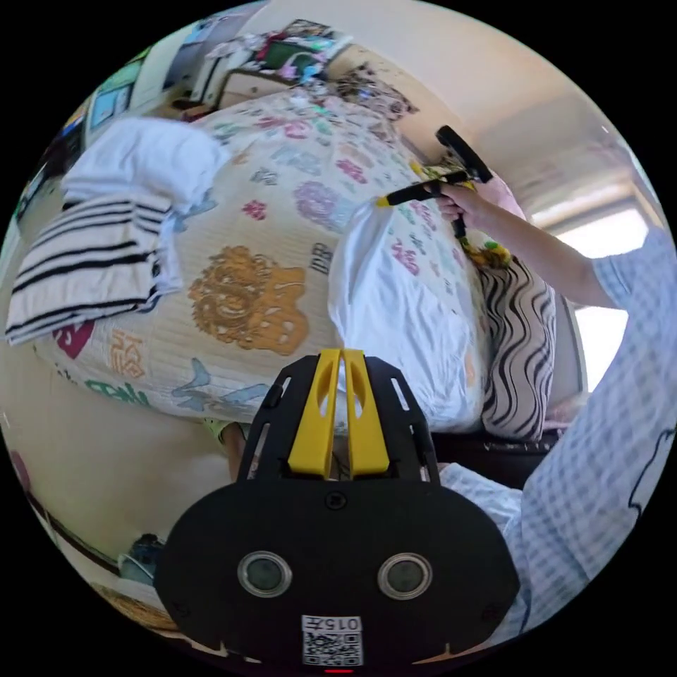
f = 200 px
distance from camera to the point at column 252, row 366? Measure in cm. 28.4 cm
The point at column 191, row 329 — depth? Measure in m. 0.240 m
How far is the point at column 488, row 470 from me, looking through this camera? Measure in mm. 613 mm
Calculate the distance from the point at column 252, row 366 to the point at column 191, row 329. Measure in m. 0.108 m
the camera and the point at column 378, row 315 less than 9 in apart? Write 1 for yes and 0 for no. 0
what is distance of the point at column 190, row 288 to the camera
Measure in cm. 25.0 cm
